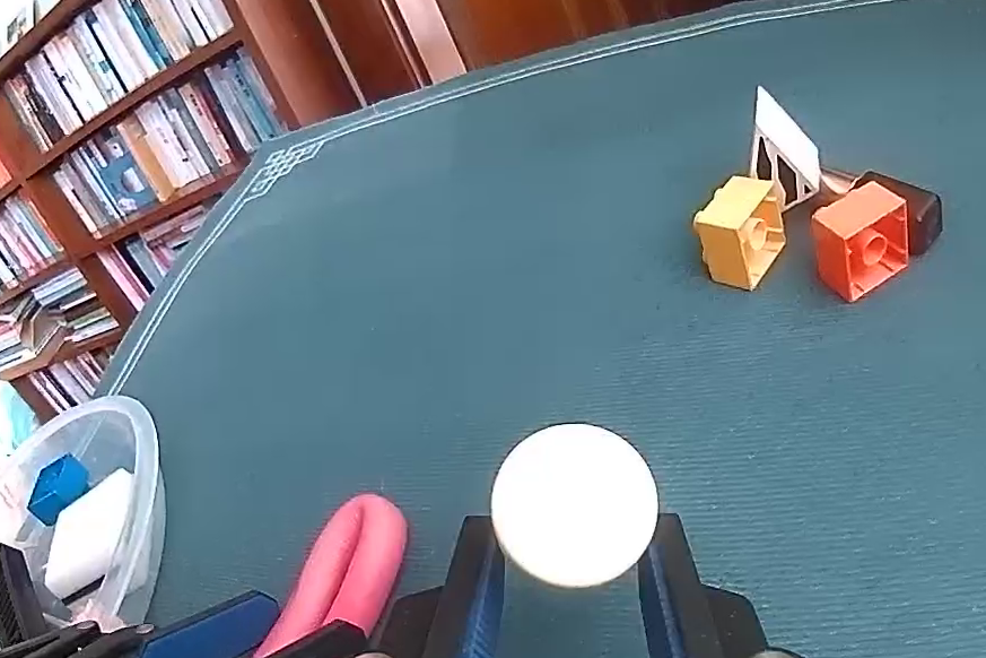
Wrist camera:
Operator: Suppose the white squeeze tube is pushed on its left side, camera view. Does it slide toward the small dark bottle at pixel (927, 211)?
Robot: yes
Operator: If the white squeeze tube tows the small dark bottle at pixel (927, 211) behind it, which way is the pair heading in the image, left or right?
Robot: left
Operator: If you crop this photo from the bottom edge upward, is the white squeeze tube the last of the two to be cut away, compared with the small dark bottle at pixel (927, 211)?
Robot: no
Operator: If a grayscale depth render shows close things white and distant things black, which would be whiter, the white squeeze tube or the small dark bottle at pixel (927, 211)?
Robot: the white squeeze tube
Operator: If the white squeeze tube and the small dark bottle at pixel (927, 211) were towed in a line straight toward the camera, would the white squeeze tube be in front?
Robot: yes
